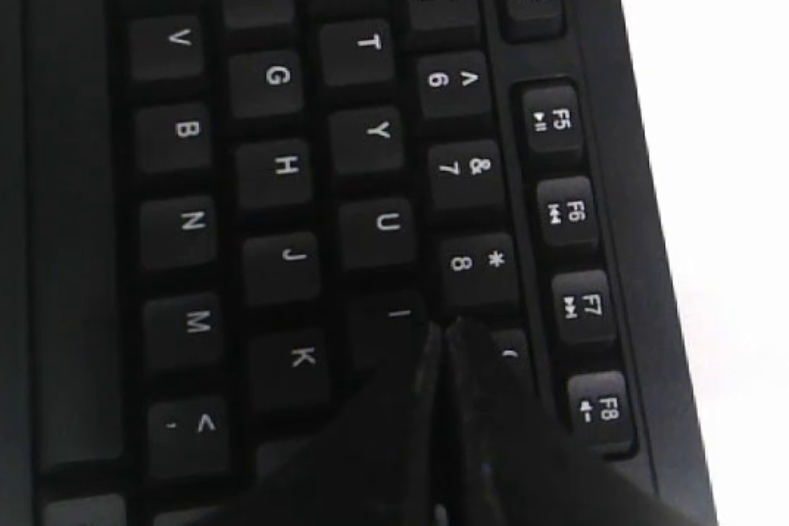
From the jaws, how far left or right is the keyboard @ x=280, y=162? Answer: Close to 3.2 cm left.
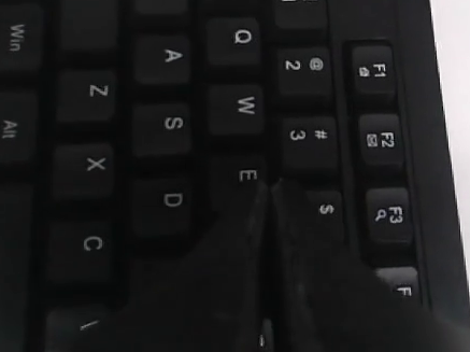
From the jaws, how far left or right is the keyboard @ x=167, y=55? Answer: Close to 2.6 cm left.
